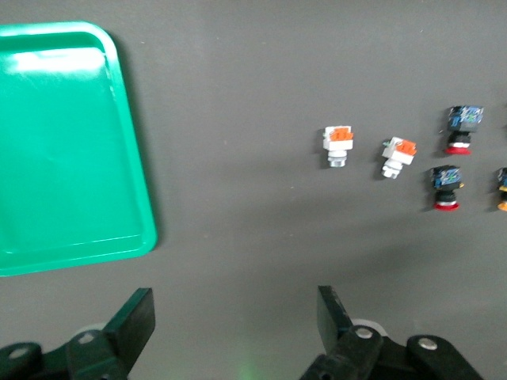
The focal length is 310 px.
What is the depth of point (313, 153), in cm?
49.7
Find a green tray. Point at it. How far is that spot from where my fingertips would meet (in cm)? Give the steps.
Where the fingertips would meet: at (236, 309), depth ≈ 16.4 cm
Green tray: at (74, 201), depth ≈ 46.8 cm
Forward = object depth - fingertip depth = 46.8 - 16.4 = 30.4 cm
Right of the fingertips ≈ -26.8 cm
Down from the fingertips ≈ -5.0 cm
Straight-line distance = √(forward² + right² + down²) = √(30.4² + (-26.8)² + (-5.0)²) = 40.8 cm
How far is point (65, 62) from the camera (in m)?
0.411
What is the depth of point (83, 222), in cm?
48.1
